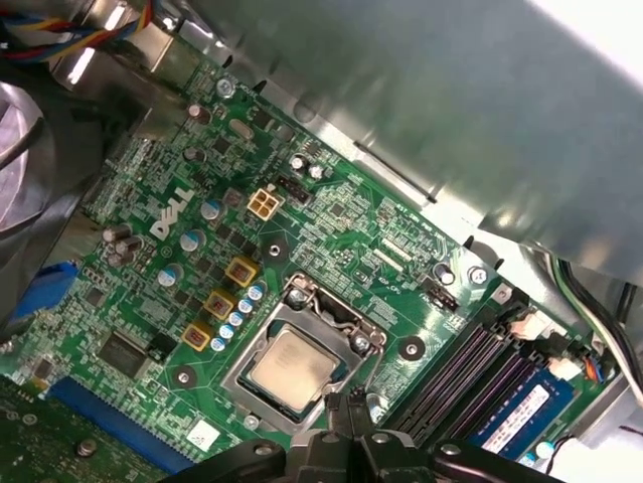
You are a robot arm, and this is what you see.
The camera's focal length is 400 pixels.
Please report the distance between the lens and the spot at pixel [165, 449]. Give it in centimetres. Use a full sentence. The distance from the camera to the spot at pixel [165, 449] is 18.8cm.
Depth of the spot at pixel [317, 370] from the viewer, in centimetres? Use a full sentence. The z-distance from the camera to the spot at pixel [317, 370] is 17.7cm.
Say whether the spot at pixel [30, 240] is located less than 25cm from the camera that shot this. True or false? true
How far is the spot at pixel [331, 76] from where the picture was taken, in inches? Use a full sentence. Along the camera's viewing axis, the spot at pixel [331, 76] is 3.7in out.
